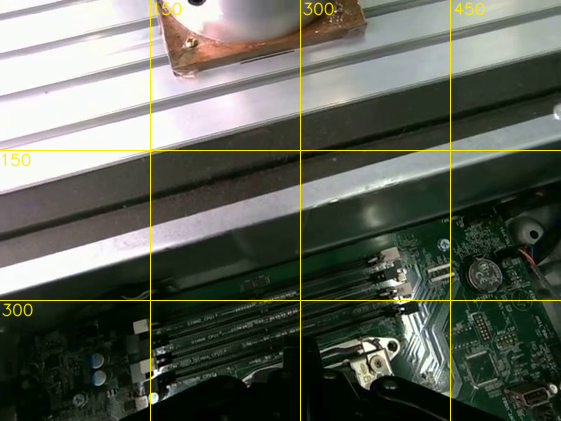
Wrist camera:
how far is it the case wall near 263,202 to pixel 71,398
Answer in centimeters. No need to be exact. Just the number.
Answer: 20
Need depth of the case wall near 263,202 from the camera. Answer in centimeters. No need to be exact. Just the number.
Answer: 6
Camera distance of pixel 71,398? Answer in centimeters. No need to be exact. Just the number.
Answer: 19
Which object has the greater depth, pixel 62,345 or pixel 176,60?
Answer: pixel 176,60
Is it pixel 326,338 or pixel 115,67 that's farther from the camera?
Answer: pixel 115,67
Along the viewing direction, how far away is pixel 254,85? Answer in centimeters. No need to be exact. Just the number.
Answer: 27
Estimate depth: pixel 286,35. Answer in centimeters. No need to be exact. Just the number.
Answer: 27
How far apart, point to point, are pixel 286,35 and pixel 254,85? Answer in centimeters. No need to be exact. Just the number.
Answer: 5
